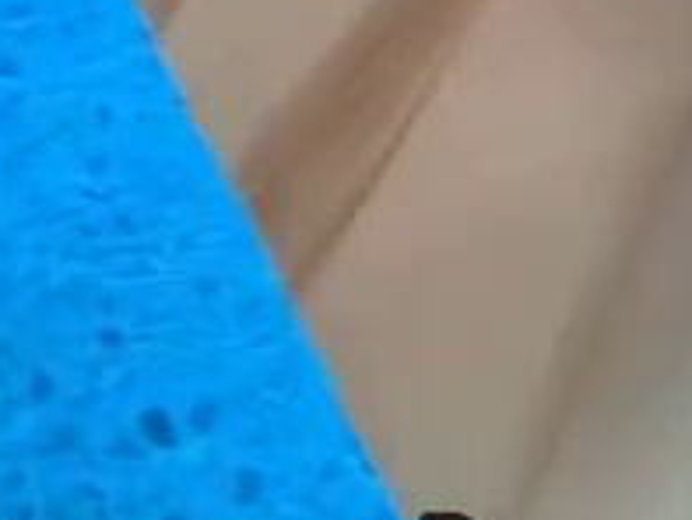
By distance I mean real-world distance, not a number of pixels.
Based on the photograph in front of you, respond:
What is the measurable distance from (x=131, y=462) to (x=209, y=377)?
1.6 cm

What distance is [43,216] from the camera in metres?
0.138

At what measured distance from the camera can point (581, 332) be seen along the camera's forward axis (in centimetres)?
22.7

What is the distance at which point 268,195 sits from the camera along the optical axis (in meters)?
0.183

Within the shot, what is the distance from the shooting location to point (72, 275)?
13.8cm

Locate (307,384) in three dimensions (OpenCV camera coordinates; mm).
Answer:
(-6, 17, 159)

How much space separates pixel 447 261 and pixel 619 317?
0.154 ft

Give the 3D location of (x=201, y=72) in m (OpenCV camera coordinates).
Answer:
(-0.023, -0.029, 0.180)

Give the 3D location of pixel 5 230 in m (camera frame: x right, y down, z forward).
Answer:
(-0.041, -0.004, 0.134)

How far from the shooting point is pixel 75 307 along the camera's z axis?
138mm

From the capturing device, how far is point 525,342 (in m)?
0.216

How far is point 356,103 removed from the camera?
20.1 cm

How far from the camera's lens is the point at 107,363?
0.139 meters

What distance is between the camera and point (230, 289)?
0.154 meters

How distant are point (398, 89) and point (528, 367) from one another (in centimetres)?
5.5

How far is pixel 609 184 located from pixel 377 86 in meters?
0.062

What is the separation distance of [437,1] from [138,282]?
100 mm

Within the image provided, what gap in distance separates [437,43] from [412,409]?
6.8 centimetres
